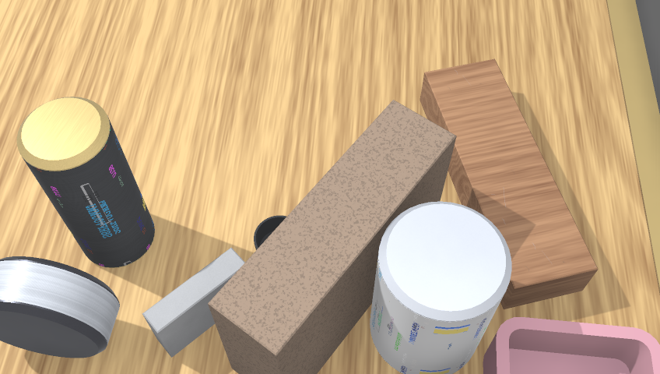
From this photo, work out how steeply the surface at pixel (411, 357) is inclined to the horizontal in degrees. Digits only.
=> 90
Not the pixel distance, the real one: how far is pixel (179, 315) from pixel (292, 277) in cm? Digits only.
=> 9.7
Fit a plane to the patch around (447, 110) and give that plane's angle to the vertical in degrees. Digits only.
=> 89
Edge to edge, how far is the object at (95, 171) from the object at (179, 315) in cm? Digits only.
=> 5.7
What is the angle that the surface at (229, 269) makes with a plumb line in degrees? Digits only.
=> 89
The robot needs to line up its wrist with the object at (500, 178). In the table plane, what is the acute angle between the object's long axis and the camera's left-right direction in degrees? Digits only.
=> 76
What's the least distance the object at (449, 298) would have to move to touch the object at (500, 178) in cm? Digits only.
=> 2.1
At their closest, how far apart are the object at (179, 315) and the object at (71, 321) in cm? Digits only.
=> 1.9
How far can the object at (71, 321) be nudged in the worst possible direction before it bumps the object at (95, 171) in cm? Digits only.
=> 3.2
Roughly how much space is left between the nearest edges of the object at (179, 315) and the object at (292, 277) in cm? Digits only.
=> 2.3
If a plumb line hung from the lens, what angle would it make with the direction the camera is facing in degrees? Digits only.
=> 32
